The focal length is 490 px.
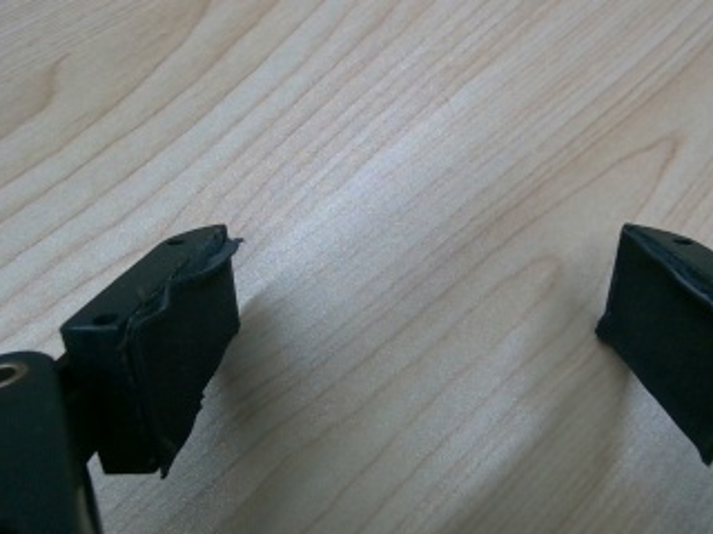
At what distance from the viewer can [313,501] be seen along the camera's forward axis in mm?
90

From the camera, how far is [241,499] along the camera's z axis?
9.1cm

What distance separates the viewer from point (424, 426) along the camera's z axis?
9.4 cm

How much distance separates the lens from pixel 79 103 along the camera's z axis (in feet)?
0.427

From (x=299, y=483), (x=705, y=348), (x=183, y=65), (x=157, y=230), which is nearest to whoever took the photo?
(x=705, y=348)

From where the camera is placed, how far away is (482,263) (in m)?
0.107

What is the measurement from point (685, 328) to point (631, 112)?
0.079 m

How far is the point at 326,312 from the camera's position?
4.10 inches

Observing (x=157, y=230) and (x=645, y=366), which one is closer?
(x=645, y=366)

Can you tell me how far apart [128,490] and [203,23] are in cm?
12.1

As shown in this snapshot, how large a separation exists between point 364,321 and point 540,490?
4.7cm

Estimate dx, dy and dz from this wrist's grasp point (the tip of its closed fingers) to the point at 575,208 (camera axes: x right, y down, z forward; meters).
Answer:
(0.034, -0.016, 0.000)

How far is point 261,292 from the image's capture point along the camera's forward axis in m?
0.107

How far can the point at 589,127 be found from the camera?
0.120 metres

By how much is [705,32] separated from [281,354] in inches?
5.79

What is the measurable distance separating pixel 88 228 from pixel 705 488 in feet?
0.460

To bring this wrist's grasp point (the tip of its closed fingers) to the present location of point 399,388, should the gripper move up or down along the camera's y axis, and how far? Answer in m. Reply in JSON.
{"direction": "down", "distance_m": 0.022}

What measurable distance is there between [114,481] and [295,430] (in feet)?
0.112

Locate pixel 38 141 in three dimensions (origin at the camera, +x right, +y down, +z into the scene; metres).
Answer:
(-0.079, -0.031, 0.126)

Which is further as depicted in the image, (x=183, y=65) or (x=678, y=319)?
(x=183, y=65)

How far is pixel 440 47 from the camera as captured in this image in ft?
0.436

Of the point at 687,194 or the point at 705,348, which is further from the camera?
the point at 687,194

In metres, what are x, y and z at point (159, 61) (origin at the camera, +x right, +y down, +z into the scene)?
(-0.053, -0.056, 0.135)

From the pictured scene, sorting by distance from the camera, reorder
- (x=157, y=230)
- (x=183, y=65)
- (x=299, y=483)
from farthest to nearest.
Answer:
(x=183, y=65)
(x=157, y=230)
(x=299, y=483)

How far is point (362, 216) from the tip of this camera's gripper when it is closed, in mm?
21

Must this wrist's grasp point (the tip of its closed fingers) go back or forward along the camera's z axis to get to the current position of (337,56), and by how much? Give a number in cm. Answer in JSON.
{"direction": "forward", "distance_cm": 2.2}

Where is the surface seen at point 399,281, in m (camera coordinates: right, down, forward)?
(0.010, 0.003, 0.106)
